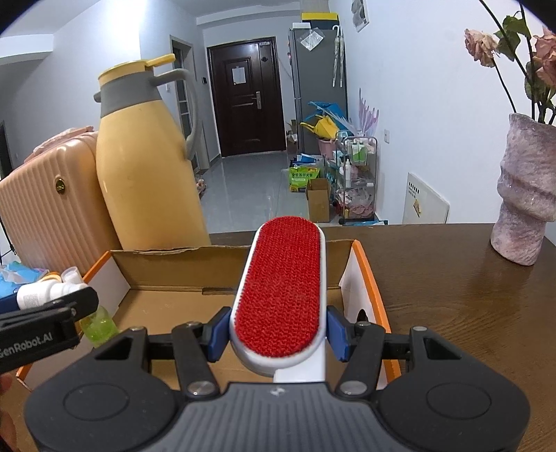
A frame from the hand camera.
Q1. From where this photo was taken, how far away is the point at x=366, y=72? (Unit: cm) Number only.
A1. 158.4

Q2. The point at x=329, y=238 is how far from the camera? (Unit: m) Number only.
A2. 0.410

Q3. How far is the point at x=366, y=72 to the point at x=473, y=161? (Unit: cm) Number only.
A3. 142.8

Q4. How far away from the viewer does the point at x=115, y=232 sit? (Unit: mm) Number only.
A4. 344

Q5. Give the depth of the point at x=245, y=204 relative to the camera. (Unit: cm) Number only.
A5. 258.4

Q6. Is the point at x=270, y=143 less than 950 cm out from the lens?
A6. yes

